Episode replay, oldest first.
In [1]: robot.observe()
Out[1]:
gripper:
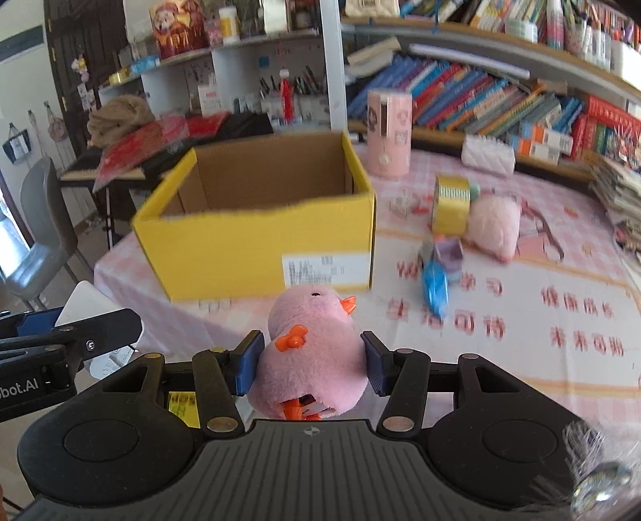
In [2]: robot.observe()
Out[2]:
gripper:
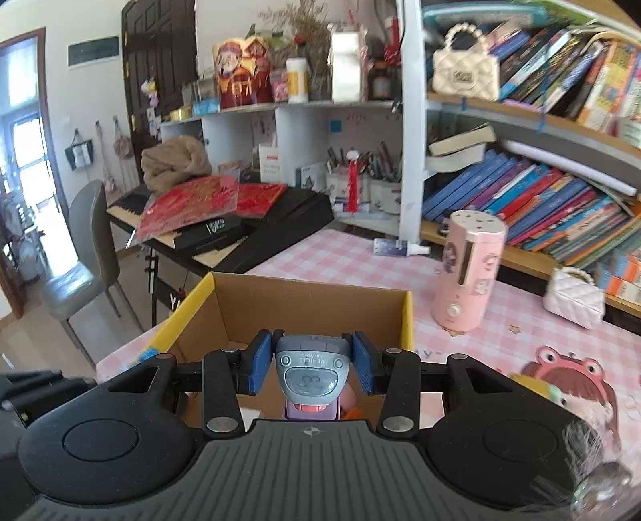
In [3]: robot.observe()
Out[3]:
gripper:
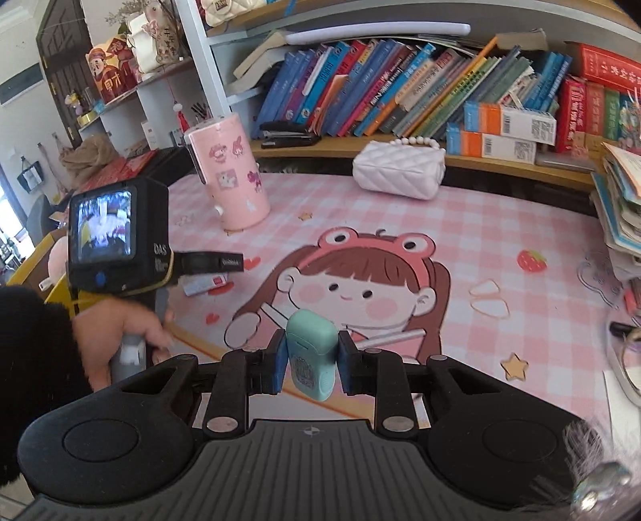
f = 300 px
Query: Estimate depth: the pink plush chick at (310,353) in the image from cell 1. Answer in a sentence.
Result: The camera is separated from the pink plush chick at (310,353) in the image from cell 1 by 11 centimetres.
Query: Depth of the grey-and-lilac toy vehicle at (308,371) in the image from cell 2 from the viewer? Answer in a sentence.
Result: The depth of the grey-and-lilac toy vehicle at (308,371) in the image from cell 2 is 11 centimetres.
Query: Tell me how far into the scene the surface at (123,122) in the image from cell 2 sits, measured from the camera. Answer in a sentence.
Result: The camera sees the surface at (123,122) in the image from cell 2 at a depth of 185 centimetres.
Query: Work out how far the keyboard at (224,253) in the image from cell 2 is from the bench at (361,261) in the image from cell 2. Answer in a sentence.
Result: Taking depth into account, the keyboard at (224,253) in the image from cell 2 and the bench at (361,261) in the image from cell 2 are 28 centimetres apart.
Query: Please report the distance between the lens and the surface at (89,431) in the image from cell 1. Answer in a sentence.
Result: The surface at (89,431) in the image from cell 1 lies at roughly 4 centimetres from the camera.
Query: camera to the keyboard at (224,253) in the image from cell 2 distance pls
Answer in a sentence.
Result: Judging by eye, the keyboard at (224,253) in the image from cell 2 is 61 centimetres from the camera.
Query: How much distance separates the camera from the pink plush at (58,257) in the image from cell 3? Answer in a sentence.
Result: The pink plush at (58,257) in the image from cell 3 appears at a camera distance of 28 centimetres.
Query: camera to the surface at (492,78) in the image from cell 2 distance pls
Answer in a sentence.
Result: Measured from the camera, the surface at (492,78) in the image from cell 2 is 36 centimetres away.
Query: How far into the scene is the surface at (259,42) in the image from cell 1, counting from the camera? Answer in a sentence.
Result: The distance between the lens and the surface at (259,42) in the image from cell 1 is 71 centimetres.
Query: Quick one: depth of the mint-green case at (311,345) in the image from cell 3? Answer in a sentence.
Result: The mint-green case at (311,345) in the image from cell 3 appears at a camera distance of 12 centimetres.
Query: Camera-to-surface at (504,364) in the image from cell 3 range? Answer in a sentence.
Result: The surface at (504,364) in the image from cell 3 sits 19 centimetres from the camera.
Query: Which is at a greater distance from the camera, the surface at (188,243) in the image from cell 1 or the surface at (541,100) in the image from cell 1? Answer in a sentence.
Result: From the camera's viewpoint, the farther of the surface at (188,243) in the image from cell 1 and the surface at (541,100) in the image from cell 1 is the surface at (541,100) in the image from cell 1.
